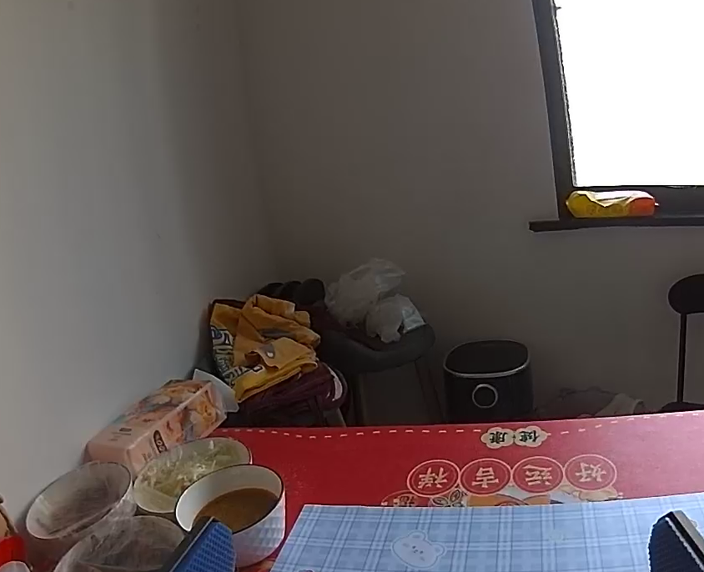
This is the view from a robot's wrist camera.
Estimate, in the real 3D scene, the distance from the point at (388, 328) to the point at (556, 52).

Roughly 92.7 cm in a straight line.

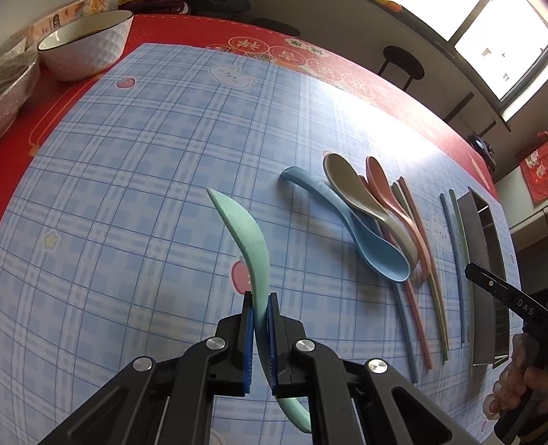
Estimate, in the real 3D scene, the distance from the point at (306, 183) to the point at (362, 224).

Roughly 6.3 cm in a straight line.

